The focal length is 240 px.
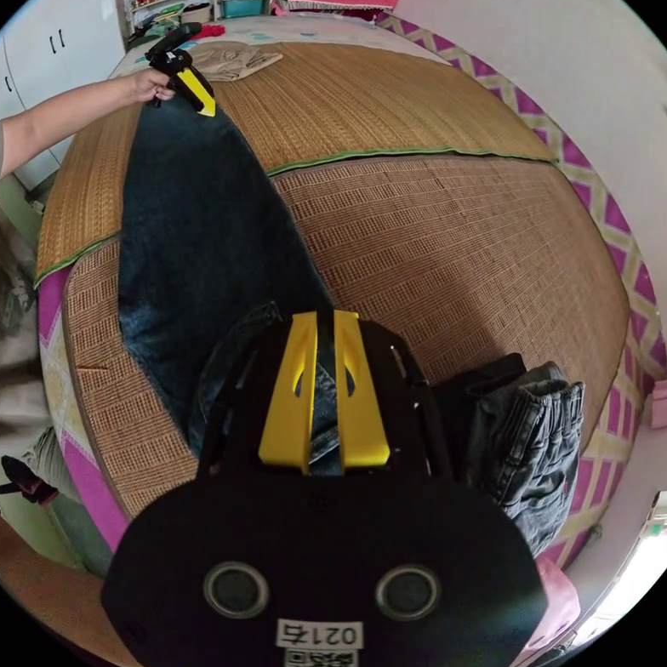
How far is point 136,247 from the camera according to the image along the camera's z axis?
1.032 ft

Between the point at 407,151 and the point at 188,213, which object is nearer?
the point at 188,213

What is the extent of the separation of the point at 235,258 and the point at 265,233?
63 mm

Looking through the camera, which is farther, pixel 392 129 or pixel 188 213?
pixel 392 129

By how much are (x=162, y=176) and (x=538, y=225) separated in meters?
1.018

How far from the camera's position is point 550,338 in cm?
46.9

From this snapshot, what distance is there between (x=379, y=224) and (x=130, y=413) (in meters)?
0.544

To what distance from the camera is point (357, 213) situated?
0.418 metres

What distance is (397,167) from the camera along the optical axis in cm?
46.8

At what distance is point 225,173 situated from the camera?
1.207 feet

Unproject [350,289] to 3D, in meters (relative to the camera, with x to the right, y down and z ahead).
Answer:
(0.028, -0.069, 0.383)

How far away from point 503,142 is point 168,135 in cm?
116.8

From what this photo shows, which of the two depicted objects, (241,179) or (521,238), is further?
(521,238)

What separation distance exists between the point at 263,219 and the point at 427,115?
2.340 ft

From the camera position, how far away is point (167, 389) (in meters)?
0.298

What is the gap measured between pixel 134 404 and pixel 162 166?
453mm

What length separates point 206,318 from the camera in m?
0.327

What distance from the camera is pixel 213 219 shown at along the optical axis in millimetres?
352

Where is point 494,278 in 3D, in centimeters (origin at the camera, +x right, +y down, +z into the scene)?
(35.7, -11.5, 46.0)

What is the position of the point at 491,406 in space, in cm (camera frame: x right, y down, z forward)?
(18.3, 8.7, 24.4)

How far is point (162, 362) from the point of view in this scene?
0.995 ft
